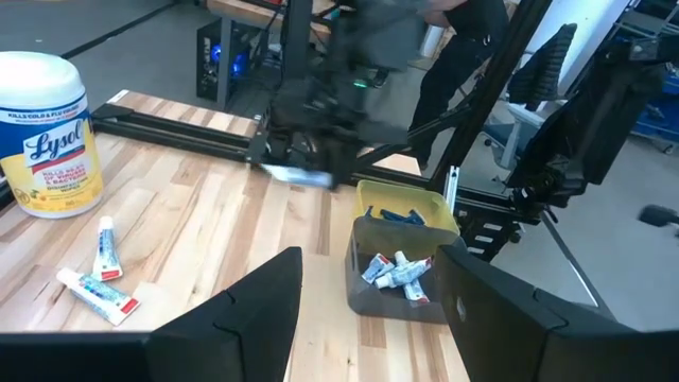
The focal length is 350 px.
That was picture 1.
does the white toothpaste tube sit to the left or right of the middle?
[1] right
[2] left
[2] left
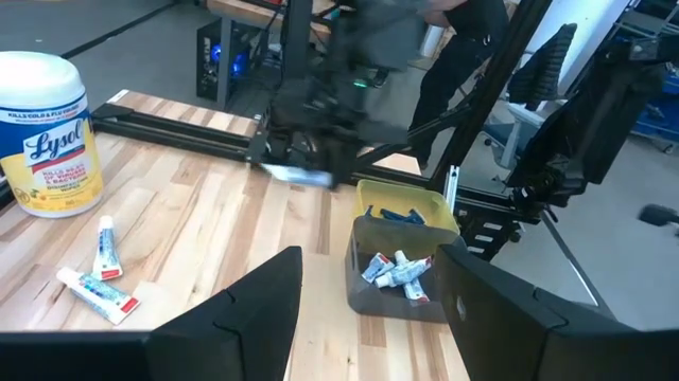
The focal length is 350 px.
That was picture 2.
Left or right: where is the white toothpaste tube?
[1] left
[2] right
[1] left
